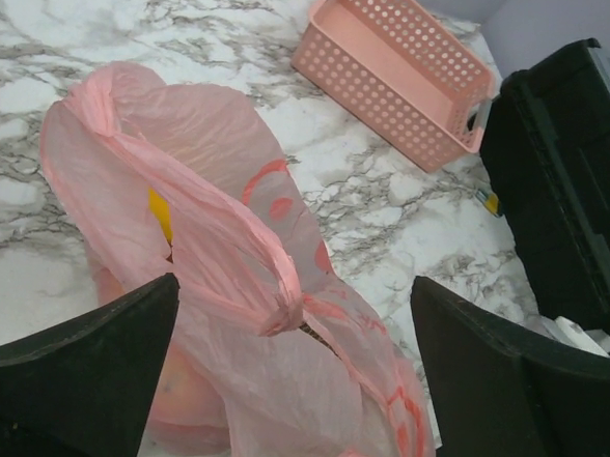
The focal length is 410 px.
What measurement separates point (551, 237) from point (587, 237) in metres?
0.054

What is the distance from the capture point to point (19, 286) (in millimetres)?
339

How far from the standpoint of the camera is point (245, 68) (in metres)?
0.538

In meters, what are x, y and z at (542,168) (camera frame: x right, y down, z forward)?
(0.351, -0.089, 0.594)

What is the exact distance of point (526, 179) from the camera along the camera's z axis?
0.626 metres

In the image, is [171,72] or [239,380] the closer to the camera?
[239,380]

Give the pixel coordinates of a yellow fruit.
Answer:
(160, 213)

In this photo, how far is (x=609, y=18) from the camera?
27.97 inches

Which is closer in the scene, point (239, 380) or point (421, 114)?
point (239, 380)

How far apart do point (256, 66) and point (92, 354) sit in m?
0.517

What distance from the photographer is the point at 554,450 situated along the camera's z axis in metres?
0.063

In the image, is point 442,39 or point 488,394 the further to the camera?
point 442,39

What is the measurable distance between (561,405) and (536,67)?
0.689 m

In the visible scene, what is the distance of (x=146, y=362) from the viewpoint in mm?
122

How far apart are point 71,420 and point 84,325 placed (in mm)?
21

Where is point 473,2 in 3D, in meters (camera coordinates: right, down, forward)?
(0.349, -0.468, 0.836)

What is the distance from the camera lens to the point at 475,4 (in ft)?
2.767

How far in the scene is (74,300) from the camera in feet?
1.160
